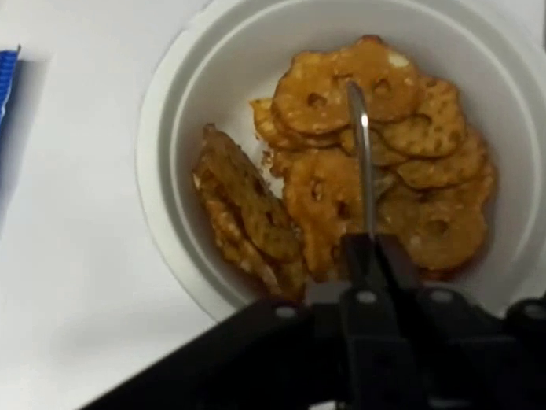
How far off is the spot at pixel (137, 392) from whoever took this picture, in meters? 0.096
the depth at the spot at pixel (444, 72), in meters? 0.226
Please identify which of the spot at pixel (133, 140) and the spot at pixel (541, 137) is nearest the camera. spot at pixel (541, 137)
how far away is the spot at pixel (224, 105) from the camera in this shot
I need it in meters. 0.232
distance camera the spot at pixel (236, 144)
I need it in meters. 0.237
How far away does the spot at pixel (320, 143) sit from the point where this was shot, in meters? 0.224
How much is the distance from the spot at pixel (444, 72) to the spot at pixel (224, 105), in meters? 0.087
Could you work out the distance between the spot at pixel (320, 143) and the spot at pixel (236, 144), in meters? 0.036
